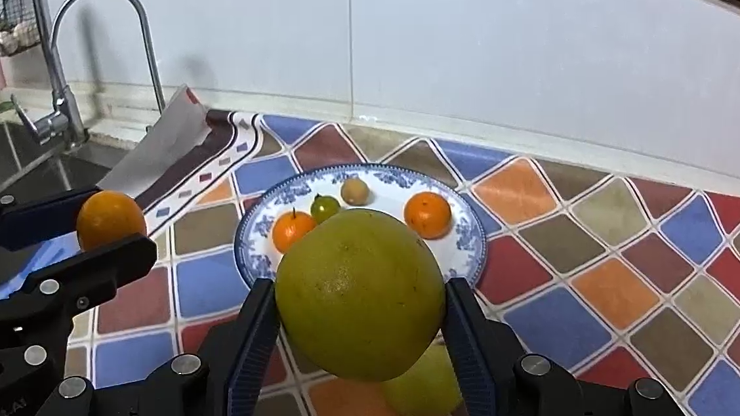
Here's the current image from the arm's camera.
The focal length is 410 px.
- If the tap @ (64, 121) were pushed a little toward the left edge of the frame, would it get farther from the centre?
(1) no
(2) yes
- 2
- To move the large yellow-green fruit @ (359, 290) onto the spot of the tap @ (64, 121) by the shortest path, which way does it go in the image, right or left?
(1) left
(2) right
- 1
- Sweeping a ruler's edge top-to-bottom across the picture, which object does it meet first, the large yellow-green fruit @ (359, 290) or the tap @ (64, 121)?
(1) the tap
(2) the large yellow-green fruit
- 1
